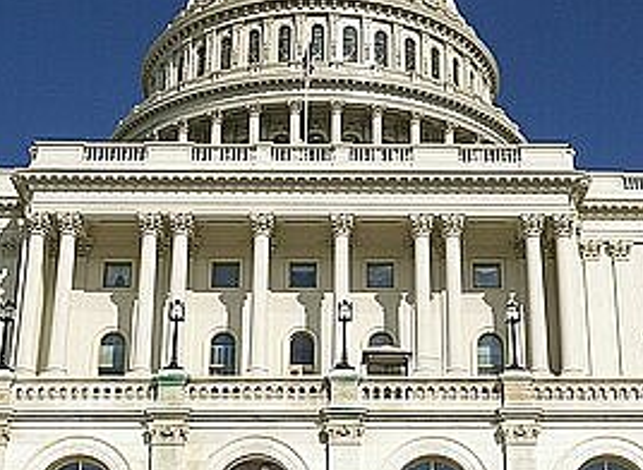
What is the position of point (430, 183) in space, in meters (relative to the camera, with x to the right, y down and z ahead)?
(6.14, -2.89, 74.27)

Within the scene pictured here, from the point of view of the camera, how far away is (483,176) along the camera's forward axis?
73905mm

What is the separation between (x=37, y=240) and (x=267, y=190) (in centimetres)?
1287

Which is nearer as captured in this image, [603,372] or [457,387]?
[457,387]

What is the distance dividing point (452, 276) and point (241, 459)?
32.7 m

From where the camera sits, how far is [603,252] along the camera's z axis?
76801 mm

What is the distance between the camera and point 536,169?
74.4 metres

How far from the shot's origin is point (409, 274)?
75109 mm

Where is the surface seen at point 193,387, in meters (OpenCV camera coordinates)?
(-4.16, 4.95, 43.24)

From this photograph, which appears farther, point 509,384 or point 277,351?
point 277,351

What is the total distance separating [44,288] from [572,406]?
38.6 metres

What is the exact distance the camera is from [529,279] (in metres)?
72.5

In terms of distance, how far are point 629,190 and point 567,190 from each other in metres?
6.93

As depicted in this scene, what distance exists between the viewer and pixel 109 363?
72.2m

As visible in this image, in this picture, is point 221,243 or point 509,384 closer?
point 509,384

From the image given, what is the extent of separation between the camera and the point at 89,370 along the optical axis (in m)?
71.8

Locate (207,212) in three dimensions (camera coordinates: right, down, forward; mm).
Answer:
(-6312, -1261, 73861)

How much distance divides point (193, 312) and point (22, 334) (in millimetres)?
9508

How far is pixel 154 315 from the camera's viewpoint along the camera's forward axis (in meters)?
72.2

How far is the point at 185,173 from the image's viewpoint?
243 feet

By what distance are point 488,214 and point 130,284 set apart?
2041cm
